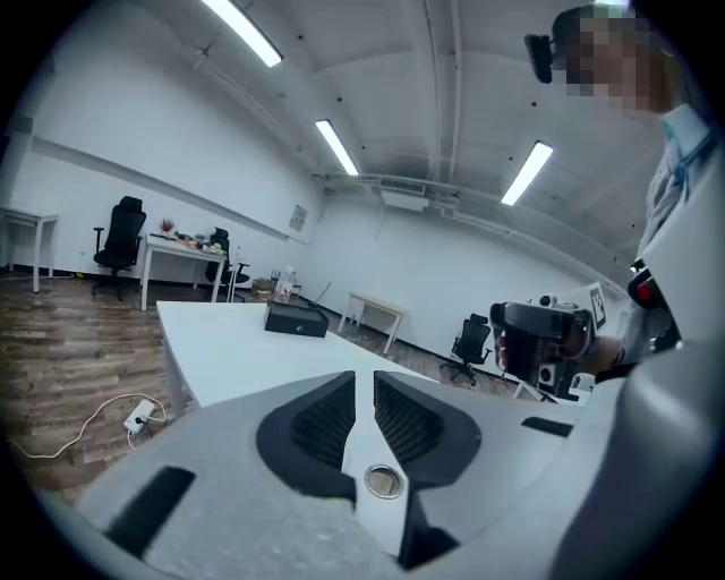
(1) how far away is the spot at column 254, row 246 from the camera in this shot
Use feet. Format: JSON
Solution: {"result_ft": 9.7}
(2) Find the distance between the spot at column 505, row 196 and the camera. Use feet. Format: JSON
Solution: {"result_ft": 5.7}
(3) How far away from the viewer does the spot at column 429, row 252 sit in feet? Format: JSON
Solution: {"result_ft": 10.6}
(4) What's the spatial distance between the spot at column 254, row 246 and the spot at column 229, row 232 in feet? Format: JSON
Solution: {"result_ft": 1.9}
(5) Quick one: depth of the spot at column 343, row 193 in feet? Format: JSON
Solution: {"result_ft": 13.1}
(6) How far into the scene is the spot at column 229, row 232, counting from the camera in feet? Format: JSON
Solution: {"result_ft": 7.9}
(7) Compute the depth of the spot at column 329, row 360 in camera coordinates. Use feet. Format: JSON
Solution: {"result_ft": 1.6}
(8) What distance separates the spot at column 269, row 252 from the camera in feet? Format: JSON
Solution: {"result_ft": 10.8}
